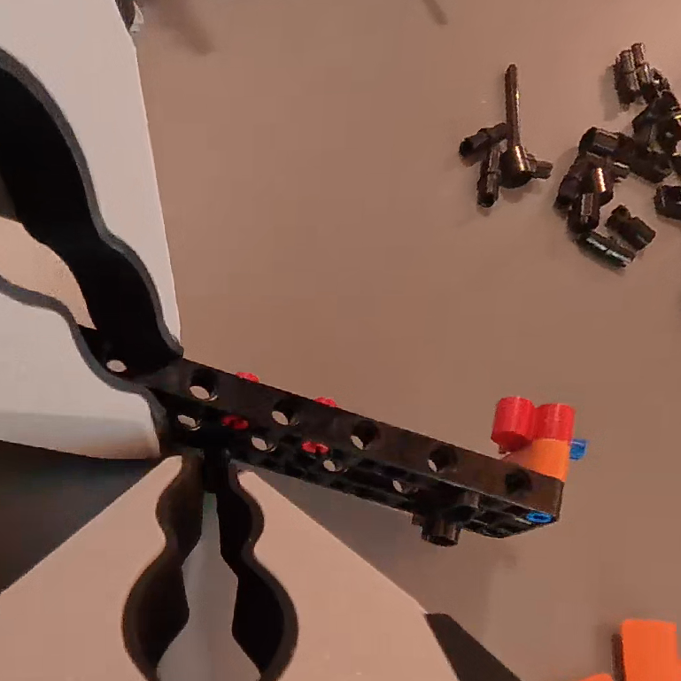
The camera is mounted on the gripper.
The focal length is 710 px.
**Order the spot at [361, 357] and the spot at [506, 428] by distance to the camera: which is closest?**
The spot at [506, 428]

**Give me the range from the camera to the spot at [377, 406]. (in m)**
0.180 metres

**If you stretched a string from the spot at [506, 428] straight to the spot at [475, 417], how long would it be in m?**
0.040 metres

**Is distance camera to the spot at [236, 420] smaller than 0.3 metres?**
Yes

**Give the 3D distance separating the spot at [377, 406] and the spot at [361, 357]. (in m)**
0.013 metres

